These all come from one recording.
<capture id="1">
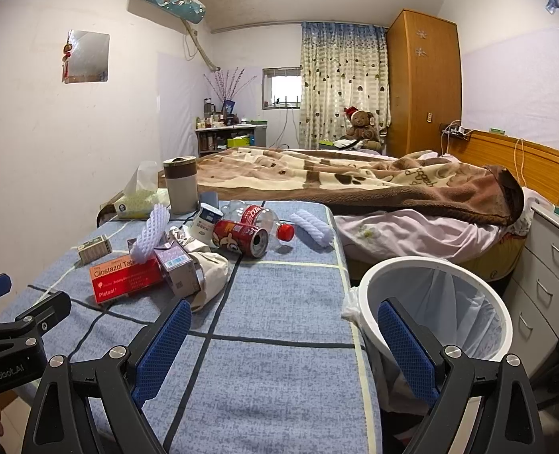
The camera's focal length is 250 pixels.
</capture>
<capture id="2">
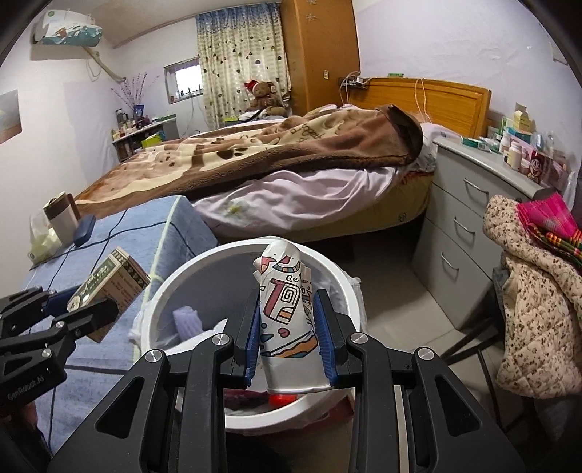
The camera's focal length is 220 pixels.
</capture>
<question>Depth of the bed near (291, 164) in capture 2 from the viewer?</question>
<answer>roughly 0.639 meters</answer>
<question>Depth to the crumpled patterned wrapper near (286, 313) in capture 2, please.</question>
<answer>roughly 0.100 meters</answer>
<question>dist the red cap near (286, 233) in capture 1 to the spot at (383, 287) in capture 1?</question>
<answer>roughly 0.182 meters</answer>
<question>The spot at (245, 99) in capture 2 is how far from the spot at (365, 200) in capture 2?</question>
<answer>roughly 2.346 meters</answer>
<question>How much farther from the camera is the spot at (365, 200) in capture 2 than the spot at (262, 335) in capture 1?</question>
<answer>0.367 meters</answer>
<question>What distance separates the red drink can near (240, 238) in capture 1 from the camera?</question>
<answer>roughly 0.378 meters</answer>
